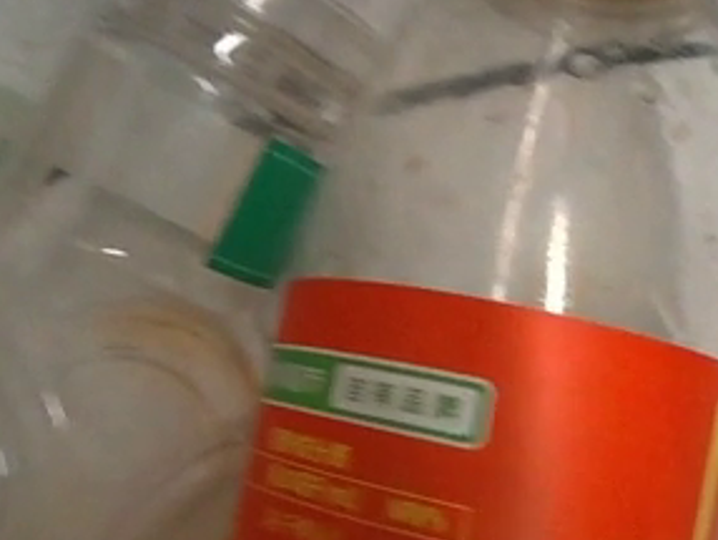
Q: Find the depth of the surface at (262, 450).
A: Roughly 10.8 cm.
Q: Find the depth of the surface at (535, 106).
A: Roughly 10.8 cm.
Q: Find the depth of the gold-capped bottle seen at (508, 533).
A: Roughly 9.0 cm.
